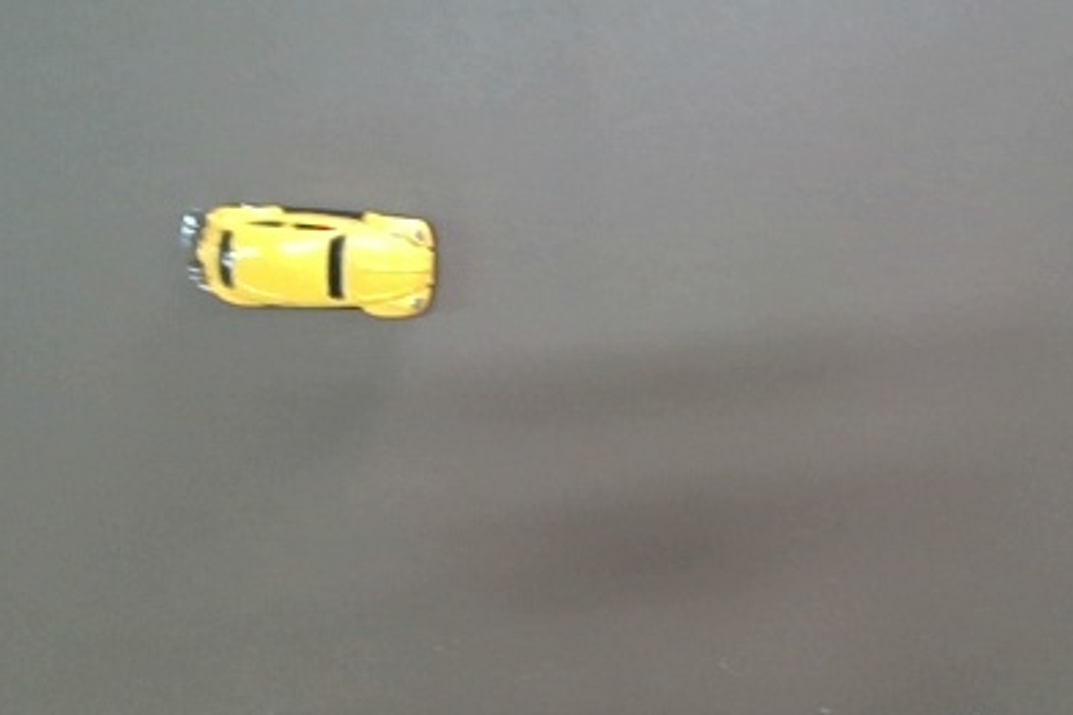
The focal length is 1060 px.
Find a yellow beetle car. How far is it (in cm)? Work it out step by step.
Position in the image: (255, 253)
Edges: (188, 253), (434, 267)
Apparent size = √((434 − 188)² + (267 − 253)²) = 246 px
Actual size ≈ 11.5 cm
Distance = focal length × actual size ÷ apparent size = 1060 × 11.5 ÷ 246 = 49.6 cm
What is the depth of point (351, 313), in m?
0.511
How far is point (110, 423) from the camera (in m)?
0.517
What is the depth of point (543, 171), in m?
0.500
